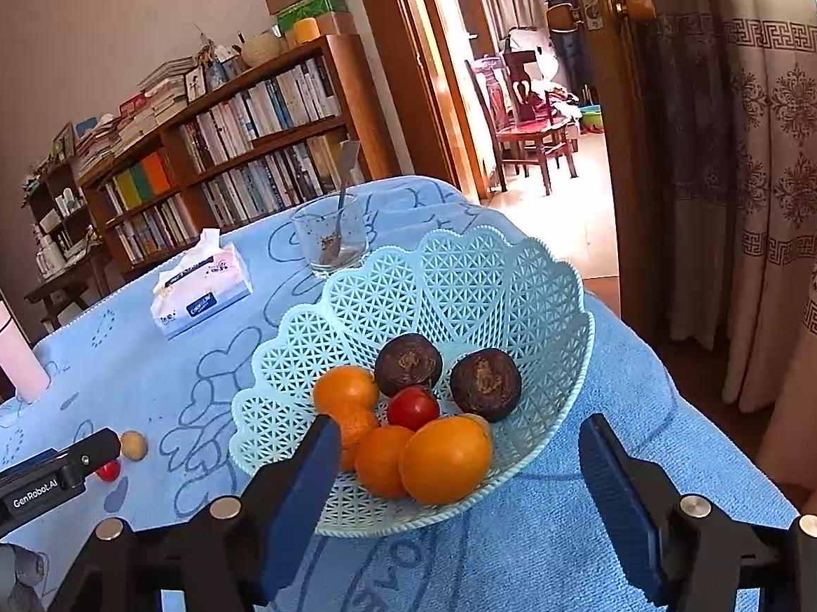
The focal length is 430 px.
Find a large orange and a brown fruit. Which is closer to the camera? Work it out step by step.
Large orange: at (447, 459), depth ≈ 17.2 cm
Brown fruit: at (486, 383), depth ≈ 22.6 cm
Compare the depths: 17.2 < 22.6
Closer to the camera: large orange
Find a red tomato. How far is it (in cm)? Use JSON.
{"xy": [412, 408], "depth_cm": 22.6}
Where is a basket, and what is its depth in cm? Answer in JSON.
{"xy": [470, 291], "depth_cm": 29.5}
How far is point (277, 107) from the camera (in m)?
1.240
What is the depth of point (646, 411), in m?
0.186
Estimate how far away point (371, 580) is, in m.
0.175
